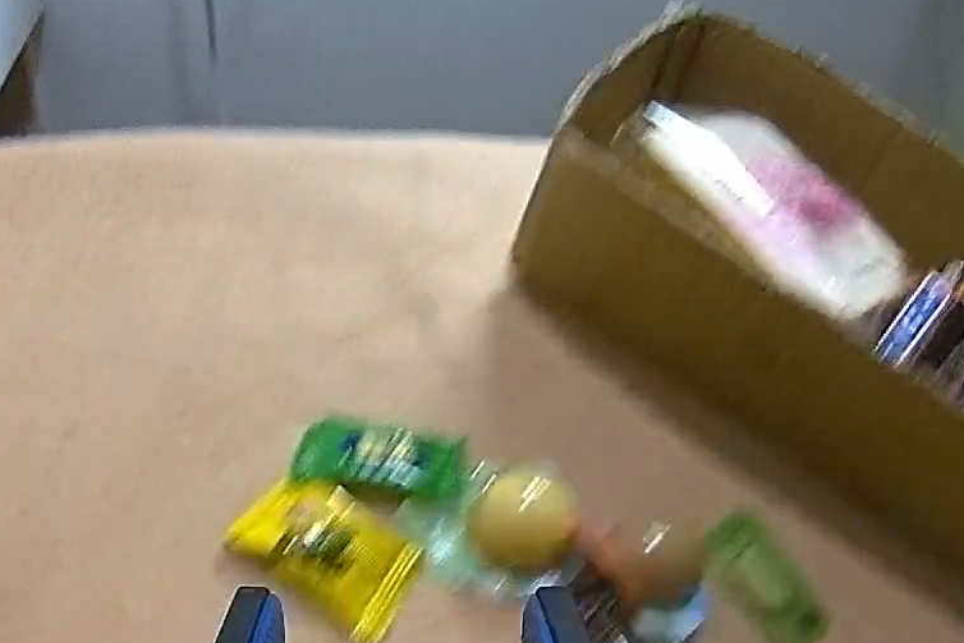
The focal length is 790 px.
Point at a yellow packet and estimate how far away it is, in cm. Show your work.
Location: (324, 561)
Edge pixels: (258, 497), (401, 605)
Size in the image = √((401 - 258)² + (605 - 497)²) = 179 px
Actual size ≈ 4.6 cm
Depth = focal length · actual size / size in the image = 790 · 4.6 / 179 = 20.3 cm
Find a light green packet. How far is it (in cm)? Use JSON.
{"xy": [767, 587], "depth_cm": 20.6}
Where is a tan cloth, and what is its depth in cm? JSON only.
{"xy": [10, 453], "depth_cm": 19.8}
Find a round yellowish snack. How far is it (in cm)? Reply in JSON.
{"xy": [524, 517], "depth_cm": 19.4}
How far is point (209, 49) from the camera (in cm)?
65.7
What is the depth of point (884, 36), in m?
0.681
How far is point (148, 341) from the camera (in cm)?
22.7
